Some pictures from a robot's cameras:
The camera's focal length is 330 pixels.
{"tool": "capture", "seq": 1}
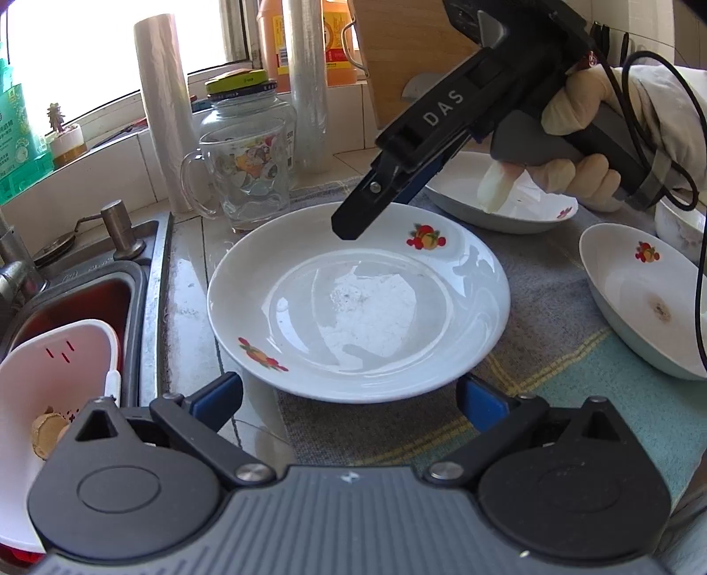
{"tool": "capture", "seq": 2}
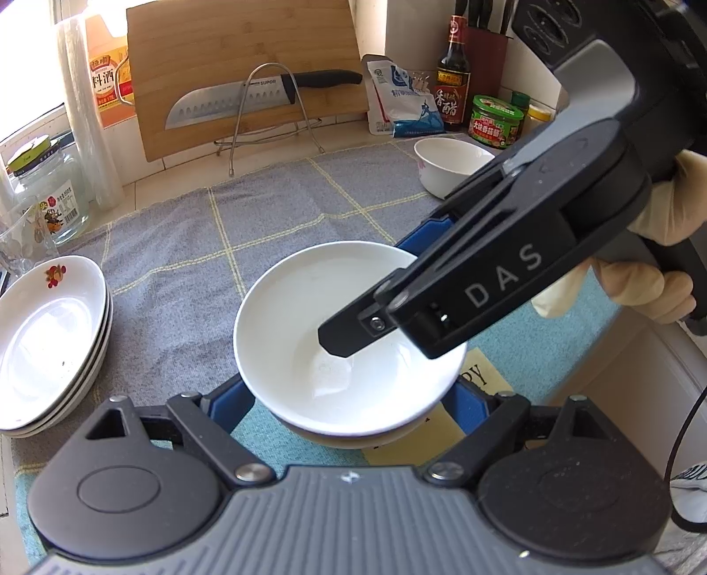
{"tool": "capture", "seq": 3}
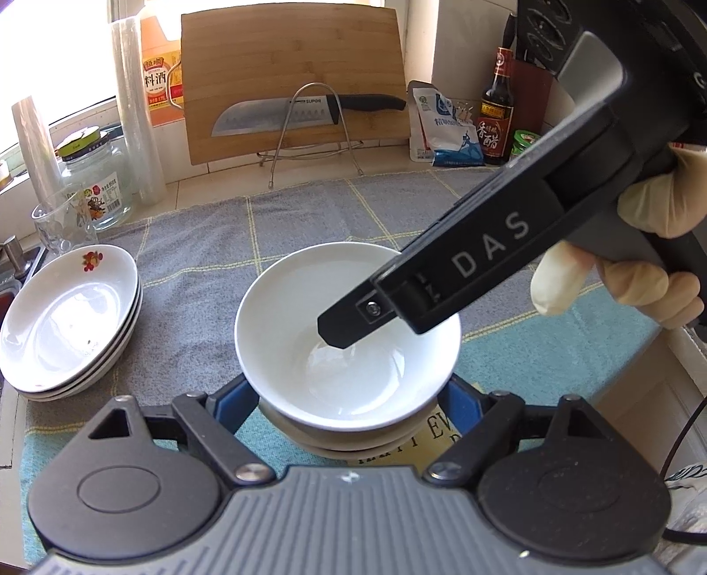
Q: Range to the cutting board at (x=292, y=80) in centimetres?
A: 39.4 cm
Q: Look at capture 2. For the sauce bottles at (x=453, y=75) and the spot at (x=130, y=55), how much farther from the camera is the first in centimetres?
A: 21.0 cm
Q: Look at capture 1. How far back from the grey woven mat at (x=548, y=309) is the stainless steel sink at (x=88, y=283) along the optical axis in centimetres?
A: 7.3 cm
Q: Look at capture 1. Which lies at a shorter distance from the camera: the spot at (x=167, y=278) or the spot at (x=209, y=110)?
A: the spot at (x=167, y=278)
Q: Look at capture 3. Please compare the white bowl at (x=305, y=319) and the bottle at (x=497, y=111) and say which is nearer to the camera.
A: the white bowl
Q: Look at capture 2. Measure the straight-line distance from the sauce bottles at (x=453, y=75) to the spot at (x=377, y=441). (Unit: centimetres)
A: 60.6 cm
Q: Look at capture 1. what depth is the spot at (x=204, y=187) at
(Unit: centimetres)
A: 29.1 cm
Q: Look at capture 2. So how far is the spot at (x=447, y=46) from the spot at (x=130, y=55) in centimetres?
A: 52.4 cm
